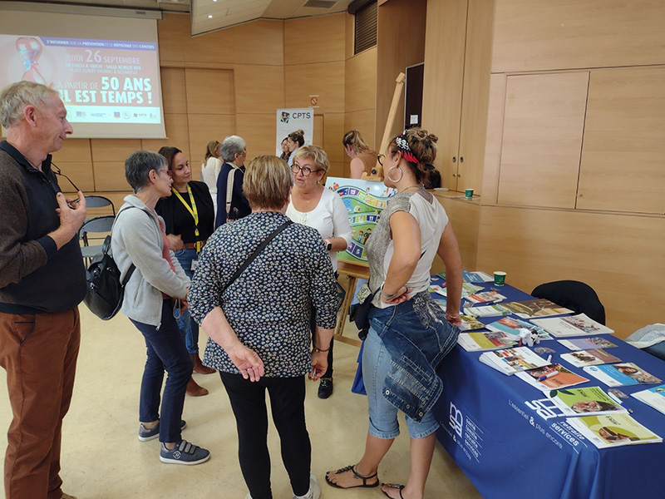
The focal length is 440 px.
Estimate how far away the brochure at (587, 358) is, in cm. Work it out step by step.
Opposite edges: (560, 355), (621, 361)
Actual size ≈ 25.7 cm
Apparent size = sqrt((621 - 560)^2 + (361 - 355)^2) = 61 px
Depth = focal length * actual size / apparent size = 440 * 25.7 / 61 = 185.4 cm
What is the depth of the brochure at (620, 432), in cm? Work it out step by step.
Opposite edges: (566, 418), (662, 441)
Actual size ≈ 31.3 cm
Apparent size = sqrt((662 - 566)^2 + (441 - 418)^2) = 99 px
Depth = focal length * actual size / apparent size = 440 * 31.3 / 99 = 139.1 cm
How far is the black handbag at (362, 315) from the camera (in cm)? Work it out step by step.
Opposite edges: (375, 290), (362, 340)
Actual size ≈ 23.6 cm
Apparent size = sqrt((375 - 362)^2 + (340 - 290)^2) = 52 px
Depth = focal length * actual size / apparent size = 440 * 23.6 / 52 = 199.7 cm
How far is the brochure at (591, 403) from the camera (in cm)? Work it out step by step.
Opposite edges: (547, 394), (625, 412)
Actual size ≈ 28.2 cm
Apparent size = sqrt((625 - 547)^2 + (412 - 394)^2) = 80 px
Depth = focal length * actual size / apparent size = 440 * 28.2 / 80 = 155.1 cm
